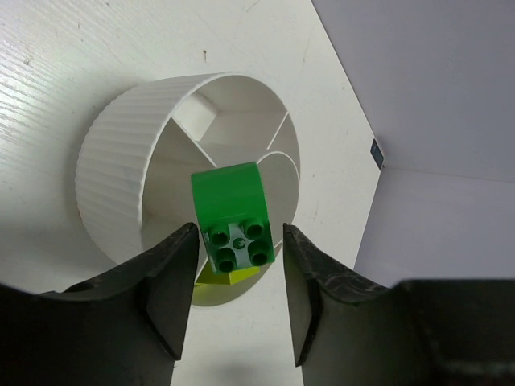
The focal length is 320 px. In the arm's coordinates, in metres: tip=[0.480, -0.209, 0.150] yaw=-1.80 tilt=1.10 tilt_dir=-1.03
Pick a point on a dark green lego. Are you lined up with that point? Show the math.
Dark green lego: pixel (229, 201)
Spot straight below the gripper: (240, 231)
Offset right in the picture ≈ -0.012 m
Offset up in the picture ≈ 0.017 m
Picture right, in the arm's axes = (cos(yaw), sin(yaw)) = (cos(-1.80), sin(-1.80)) = (-0.227, -0.974)
Picture up, in the arm's axes = (-sin(yaw), cos(yaw)) = (0.974, -0.227)
Move = offset right × picture right + offset up × picture up = -0.012 × (-0.227, -0.974) + 0.017 × (0.974, -0.227) = (0.019, 0.008) m
Target = tip + move = (0.480, -0.209) + (0.019, 0.008) = (0.499, -0.201) m
Distance to move = √(0.019² + 0.008²) = 0.021 m
Lined up (within 0.02 m)? 0.021 ≥ 0.02, so no
